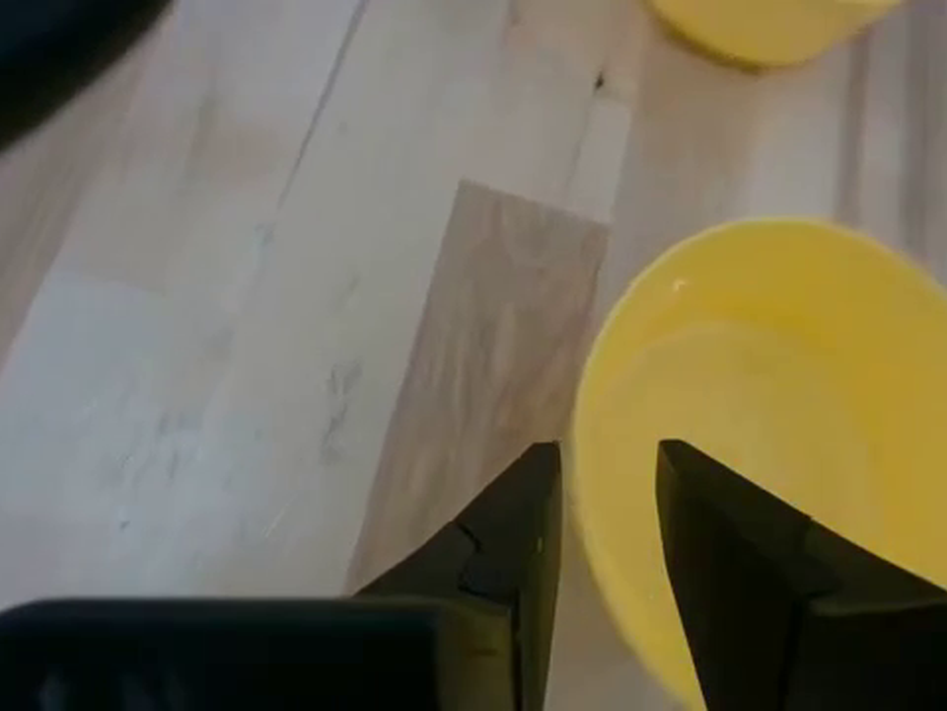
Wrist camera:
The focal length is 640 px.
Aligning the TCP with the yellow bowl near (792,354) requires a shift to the right.
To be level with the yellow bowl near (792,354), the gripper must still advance 0.087 m.
